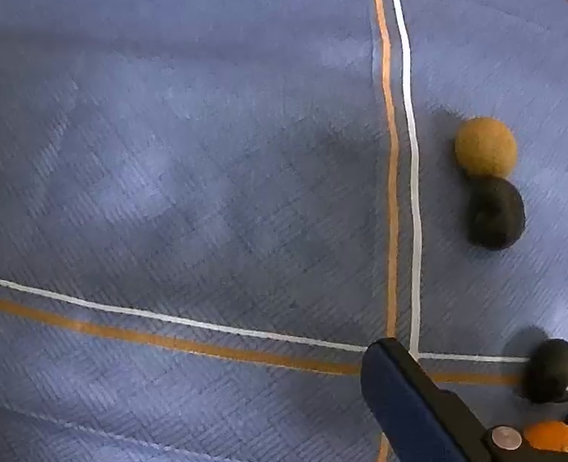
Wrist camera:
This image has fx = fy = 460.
If I'm looking through this camera, how far away is the point at x=220, y=102? (Unit: metres) Digits only.
Answer: 0.166
Which is the more faraway one, the point at x=390, y=30 or the point at x=58, y=18?
Answer: point at x=390, y=30
Does the point at x=106, y=50 or the point at x=519, y=129 sit farther from the camera?
Answer: point at x=519, y=129
Is the point at x=410, y=161 out past 0.33 m from the camera? Answer yes or no.
Answer: No.
how far away is the point at x=58, y=18 from the point at x=498, y=393
(Unit: metres) Digits only.
Answer: 0.238
how far away is the point at x=498, y=393 from the camera in this shot
(Unit: metres) Digits only.
Answer: 0.156
